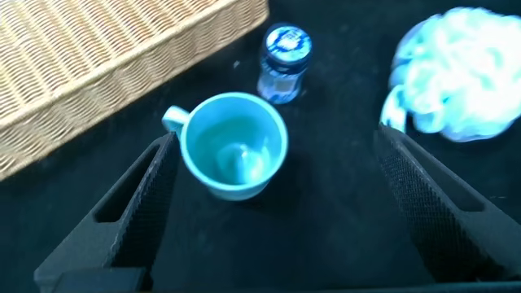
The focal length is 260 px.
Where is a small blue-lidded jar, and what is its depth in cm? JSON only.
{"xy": [286, 41], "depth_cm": 24.9}
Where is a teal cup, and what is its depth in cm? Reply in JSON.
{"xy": [232, 131], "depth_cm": 26.8}
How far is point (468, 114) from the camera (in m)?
0.250
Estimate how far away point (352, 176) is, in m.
0.289
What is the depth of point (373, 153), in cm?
29.9
